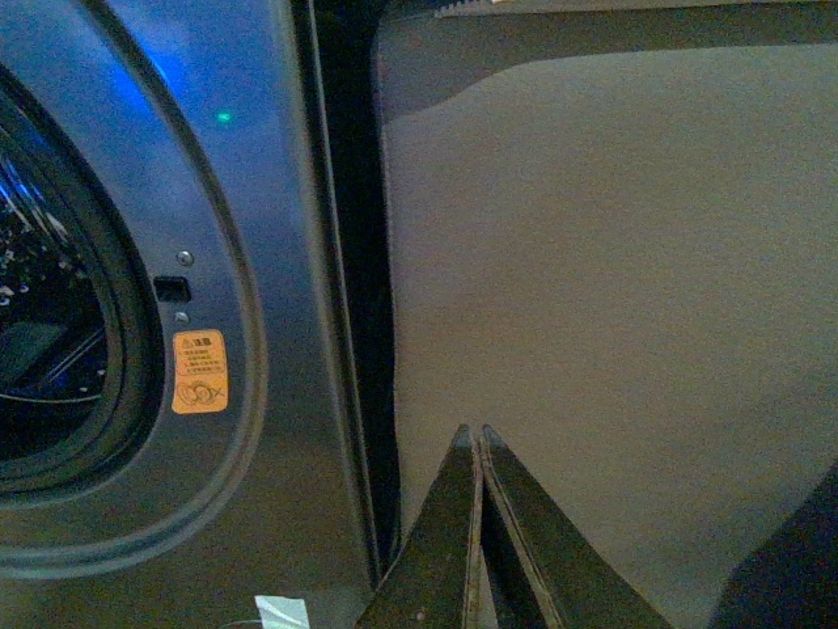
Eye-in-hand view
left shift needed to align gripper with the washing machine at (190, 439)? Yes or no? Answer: Yes.
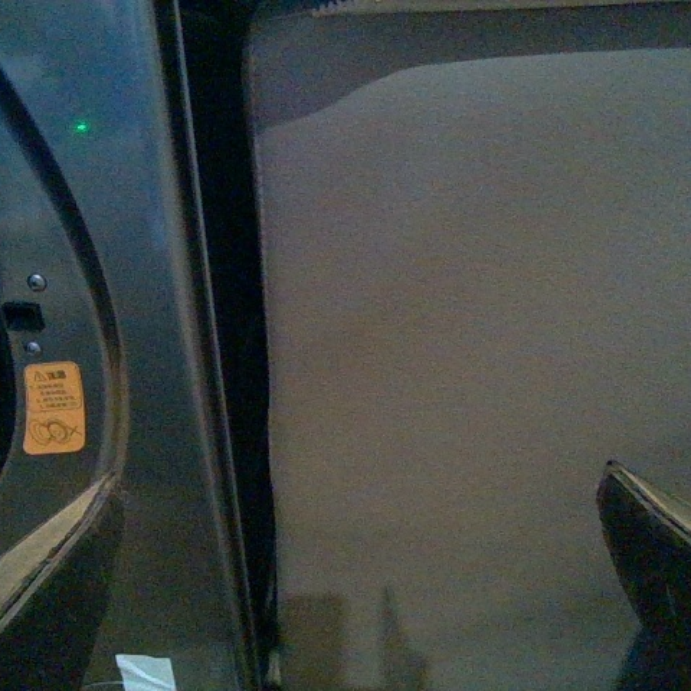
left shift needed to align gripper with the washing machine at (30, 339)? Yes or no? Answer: Yes.
